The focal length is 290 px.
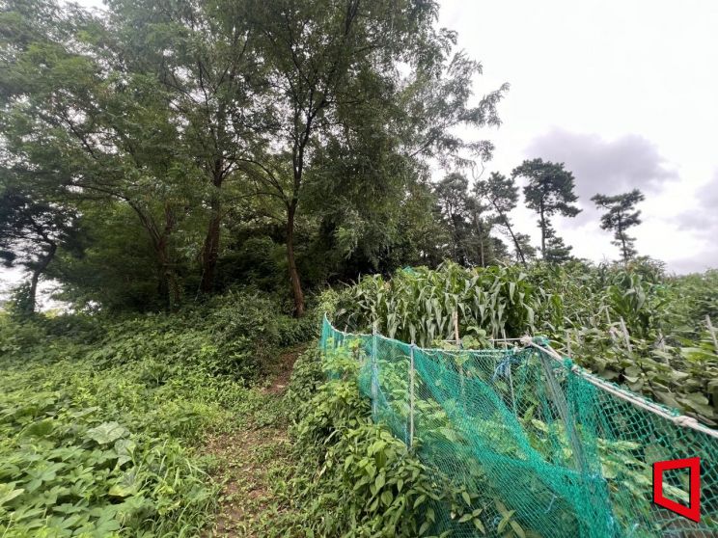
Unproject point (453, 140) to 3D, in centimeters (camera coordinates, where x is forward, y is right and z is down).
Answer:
(1103, 359, -493)

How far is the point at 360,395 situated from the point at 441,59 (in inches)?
280

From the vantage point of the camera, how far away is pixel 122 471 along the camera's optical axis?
2.33m

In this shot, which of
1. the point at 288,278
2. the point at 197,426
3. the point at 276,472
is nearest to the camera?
the point at 276,472

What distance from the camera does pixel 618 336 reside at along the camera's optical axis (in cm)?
265

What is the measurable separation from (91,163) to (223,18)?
173 inches

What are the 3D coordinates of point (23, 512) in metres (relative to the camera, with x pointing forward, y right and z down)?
(1.71, -1.98, 1.44)

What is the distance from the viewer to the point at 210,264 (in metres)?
9.33

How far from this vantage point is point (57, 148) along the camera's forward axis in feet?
20.2

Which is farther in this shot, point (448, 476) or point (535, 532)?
point (448, 476)

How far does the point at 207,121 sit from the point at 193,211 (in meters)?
2.30

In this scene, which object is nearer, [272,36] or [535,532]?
[535,532]

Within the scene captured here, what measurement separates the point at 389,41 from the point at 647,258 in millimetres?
10655

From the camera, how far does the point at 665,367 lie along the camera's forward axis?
1655mm

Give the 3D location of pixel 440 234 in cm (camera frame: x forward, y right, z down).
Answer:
(1467, 414, -174)

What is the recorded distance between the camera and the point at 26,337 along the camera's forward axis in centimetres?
654

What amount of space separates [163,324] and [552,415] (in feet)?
25.9

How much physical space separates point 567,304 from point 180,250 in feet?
25.3

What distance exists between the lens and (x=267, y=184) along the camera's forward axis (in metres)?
8.43

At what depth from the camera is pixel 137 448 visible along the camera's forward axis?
2.67 meters

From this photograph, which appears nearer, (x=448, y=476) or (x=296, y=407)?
(x=448, y=476)

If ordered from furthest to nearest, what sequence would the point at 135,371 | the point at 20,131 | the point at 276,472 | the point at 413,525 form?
the point at 20,131, the point at 135,371, the point at 276,472, the point at 413,525

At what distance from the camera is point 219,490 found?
8.14 feet
